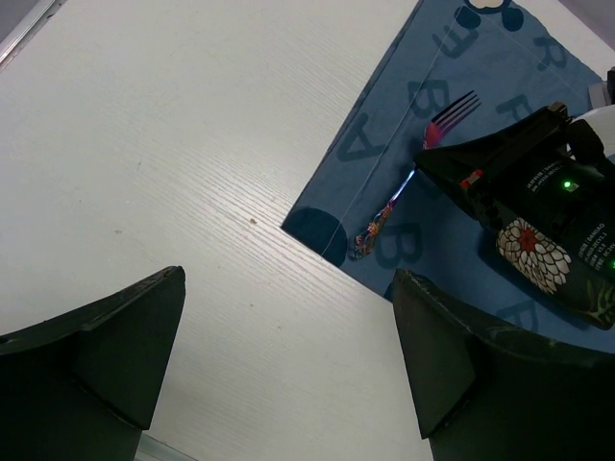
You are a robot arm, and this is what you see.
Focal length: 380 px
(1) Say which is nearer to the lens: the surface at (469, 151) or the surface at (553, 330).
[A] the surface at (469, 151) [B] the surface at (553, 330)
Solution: A
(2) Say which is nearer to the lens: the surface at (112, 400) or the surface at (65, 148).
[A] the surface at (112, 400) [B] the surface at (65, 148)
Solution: A
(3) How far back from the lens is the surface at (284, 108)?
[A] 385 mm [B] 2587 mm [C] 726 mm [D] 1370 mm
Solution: A
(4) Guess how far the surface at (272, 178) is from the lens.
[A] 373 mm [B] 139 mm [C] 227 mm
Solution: A
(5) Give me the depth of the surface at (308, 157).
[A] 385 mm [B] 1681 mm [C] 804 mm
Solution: A
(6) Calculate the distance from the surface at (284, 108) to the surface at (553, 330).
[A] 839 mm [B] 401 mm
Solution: B
